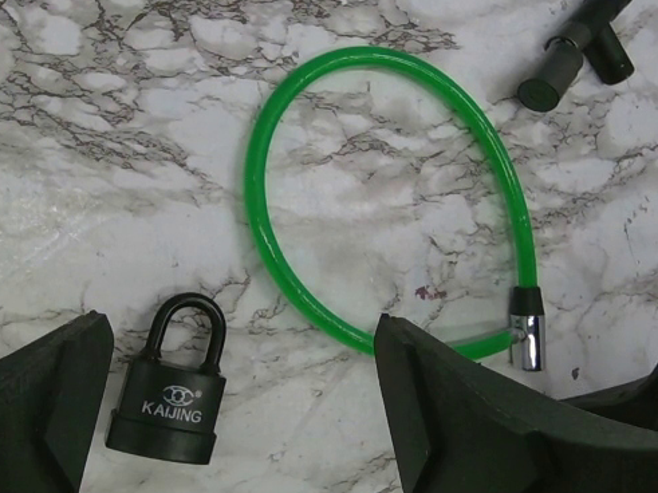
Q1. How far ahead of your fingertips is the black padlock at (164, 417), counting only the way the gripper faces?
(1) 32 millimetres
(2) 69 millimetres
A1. (1)

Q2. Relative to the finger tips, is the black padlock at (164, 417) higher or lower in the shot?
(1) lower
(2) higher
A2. (1)

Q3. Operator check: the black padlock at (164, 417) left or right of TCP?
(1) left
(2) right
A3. (1)

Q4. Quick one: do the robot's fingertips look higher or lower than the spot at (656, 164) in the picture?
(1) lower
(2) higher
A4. (1)

